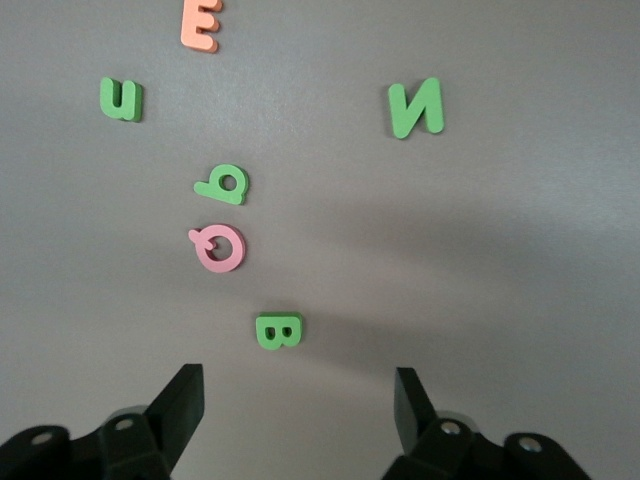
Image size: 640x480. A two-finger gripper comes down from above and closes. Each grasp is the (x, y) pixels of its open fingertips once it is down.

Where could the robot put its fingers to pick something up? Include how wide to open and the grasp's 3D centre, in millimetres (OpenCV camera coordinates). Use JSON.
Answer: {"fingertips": [[371, 115], [458, 101]], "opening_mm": 52, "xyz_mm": [55, -83, 235]}

